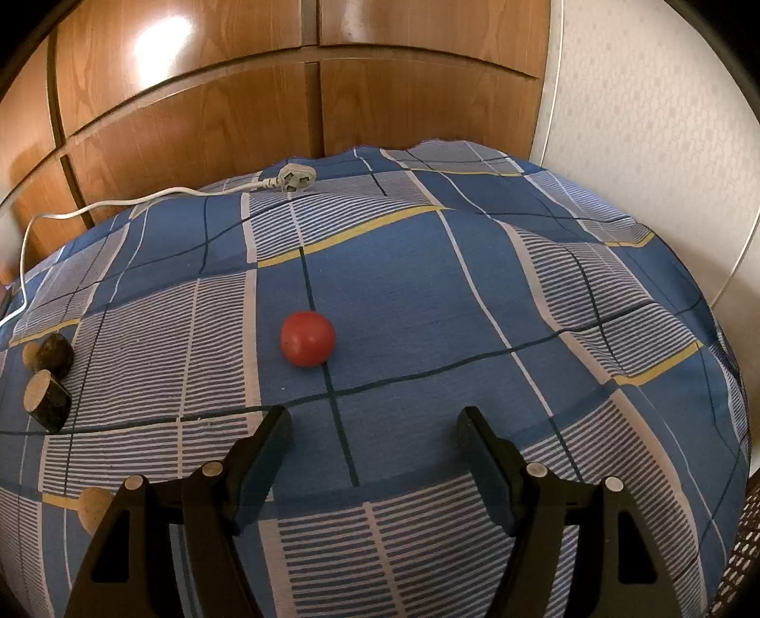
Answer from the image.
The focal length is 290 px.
If this image loads line by line from the top down, which of the red ball or the white plug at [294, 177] appears on screen first?
the white plug
Ranking the objects by how close they appear to the image's bottom edge, closest first, does the red ball rank above the white plug?
yes
A list sorted from nearest to farthest from the camera puts the red ball before the white plug. Is that order correct or wrong?
correct
